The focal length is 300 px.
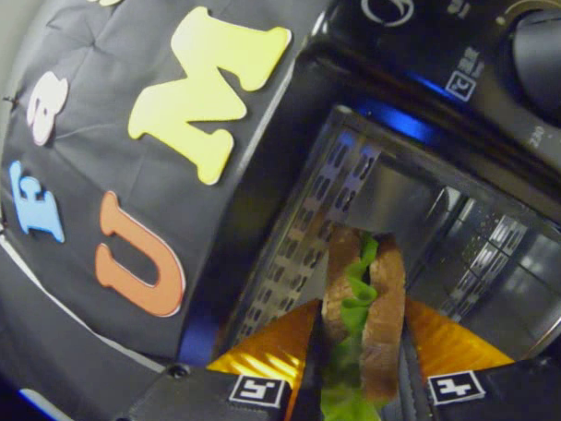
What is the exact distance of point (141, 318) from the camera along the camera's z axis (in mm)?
766

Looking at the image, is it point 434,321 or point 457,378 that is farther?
point 434,321

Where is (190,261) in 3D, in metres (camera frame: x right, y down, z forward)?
(-0.208, 0.132, 0.648)

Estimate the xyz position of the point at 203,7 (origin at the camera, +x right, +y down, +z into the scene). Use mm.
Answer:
(-213, -498, 510)

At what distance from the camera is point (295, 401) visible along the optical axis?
0.070 m

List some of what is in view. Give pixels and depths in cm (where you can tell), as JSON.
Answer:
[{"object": "sandwich", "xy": [363, 306], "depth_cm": 11.4}, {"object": "electric oven", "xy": [462, 148]}]

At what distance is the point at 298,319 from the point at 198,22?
684mm

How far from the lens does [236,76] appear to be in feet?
1.751

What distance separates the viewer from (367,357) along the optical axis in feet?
0.328

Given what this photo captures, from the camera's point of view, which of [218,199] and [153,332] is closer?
[218,199]

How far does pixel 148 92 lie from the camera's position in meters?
0.595

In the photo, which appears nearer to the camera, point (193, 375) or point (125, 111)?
point (193, 375)

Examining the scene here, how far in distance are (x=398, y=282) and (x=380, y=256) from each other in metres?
0.016

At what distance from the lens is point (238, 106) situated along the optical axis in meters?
0.546

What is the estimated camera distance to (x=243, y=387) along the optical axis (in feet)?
0.234

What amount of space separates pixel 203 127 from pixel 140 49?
324mm

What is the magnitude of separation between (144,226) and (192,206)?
6.14 inches

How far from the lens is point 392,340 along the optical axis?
10.1 cm
